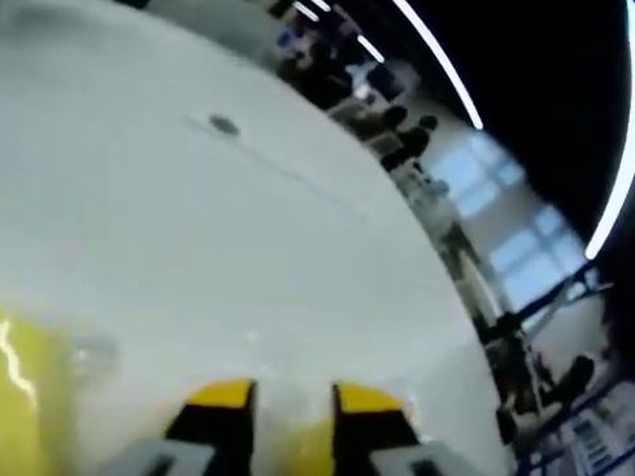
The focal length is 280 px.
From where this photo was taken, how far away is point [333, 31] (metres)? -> I'd say 2.28 m.
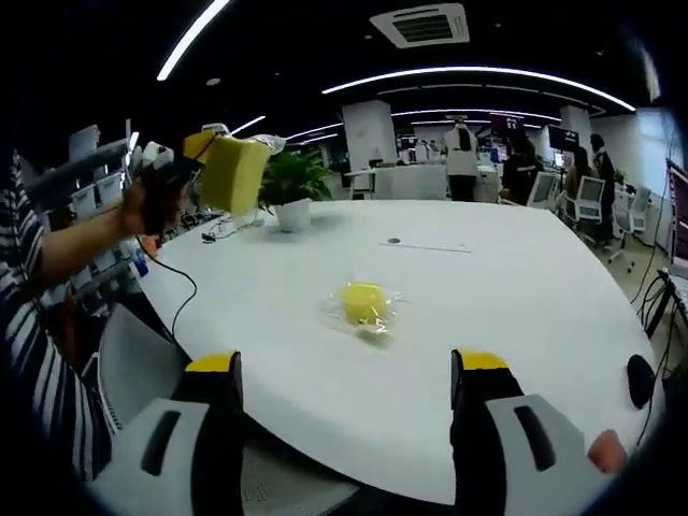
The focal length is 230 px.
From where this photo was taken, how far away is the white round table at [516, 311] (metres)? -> I'd say 0.31 m.
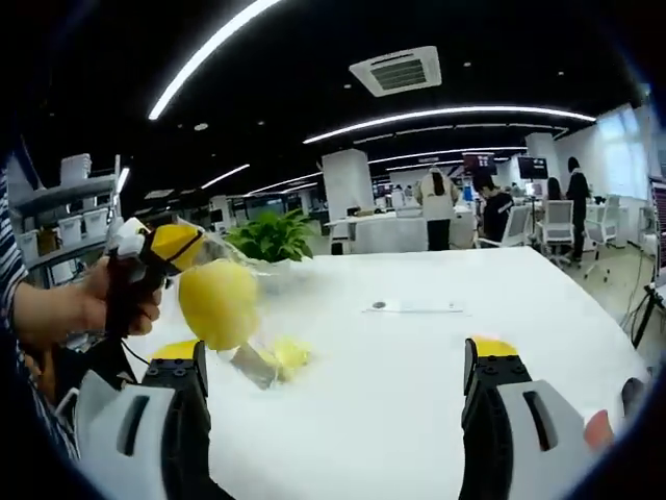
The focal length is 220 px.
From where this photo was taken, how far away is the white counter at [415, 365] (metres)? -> I'd say 0.34 m.
